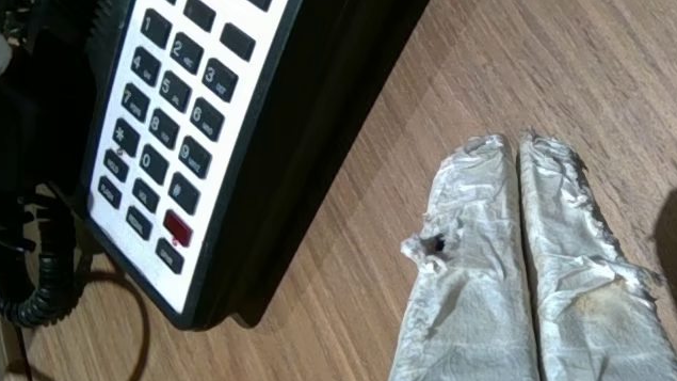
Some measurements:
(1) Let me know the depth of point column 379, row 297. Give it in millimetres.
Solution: 248 mm.
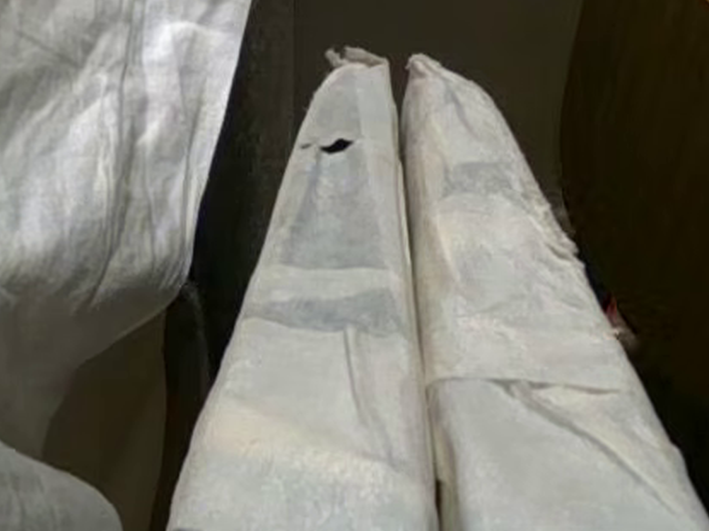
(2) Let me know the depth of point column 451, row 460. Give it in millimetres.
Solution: 82 mm.
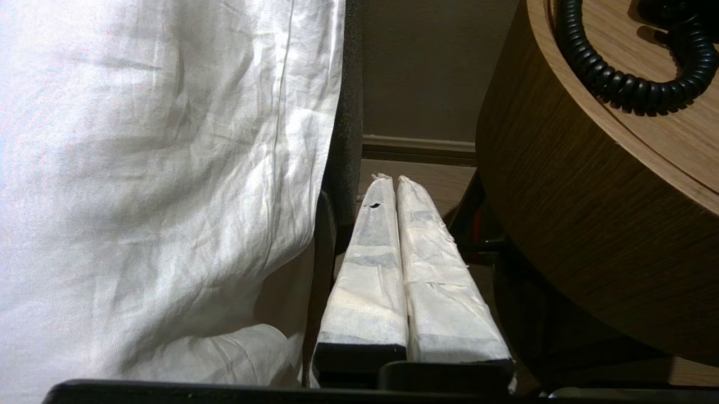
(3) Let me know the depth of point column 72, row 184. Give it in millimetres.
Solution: 135 mm.
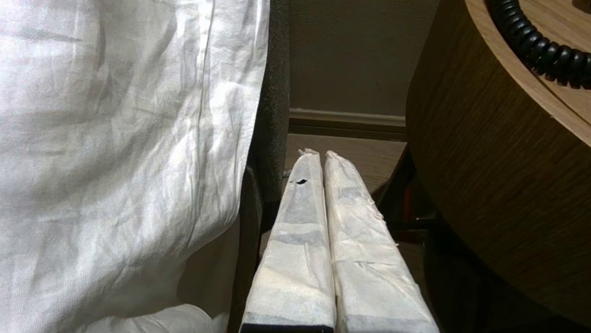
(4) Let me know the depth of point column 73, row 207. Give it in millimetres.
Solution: 155 mm.
